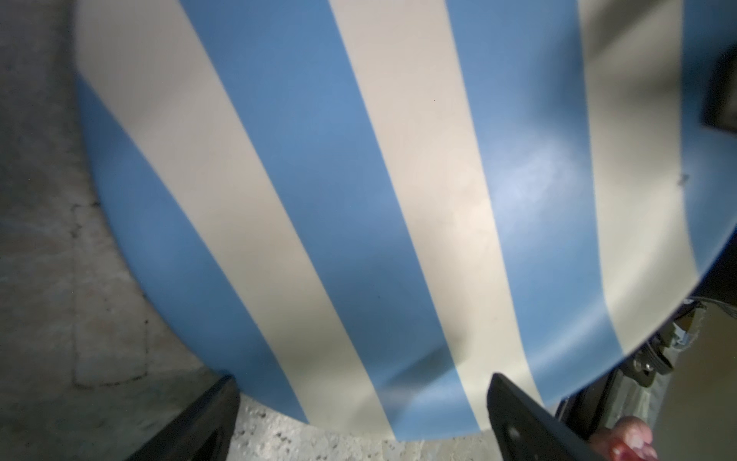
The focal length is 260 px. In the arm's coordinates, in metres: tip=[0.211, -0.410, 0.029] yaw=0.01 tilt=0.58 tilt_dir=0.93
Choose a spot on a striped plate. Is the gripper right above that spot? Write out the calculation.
Striped plate: pixel (415, 196)
Going straight down, the gripper lands at: (347, 366)
Gap right in the image ≈ 0.011 m
Gap up in the image ≈ 0.063 m
Image right, in the arm's axes = (cos(yaw), sin(yaw)) = (cos(0.01), sin(0.01)) = (1.000, 0.010)
Image up, in the arm's axes = (-sin(yaw), cos(yaw)) = (-0.010, 1.000)
Move = gap right × image right + gap up × image up = 0.011 × (1.000, 0.010) + 0.063 × (-0.010, 1.000) = (0.010, 0.063) m
Goal = tip + move = (0.211, -0.410) + (0.010, 0.063) = (0.221, -0.347) m
Length of the move = √(0.010² + 0.063²) = 0.064 m
Lined up (within 0.02 m)? 0.064 ≥ 0.02, so no
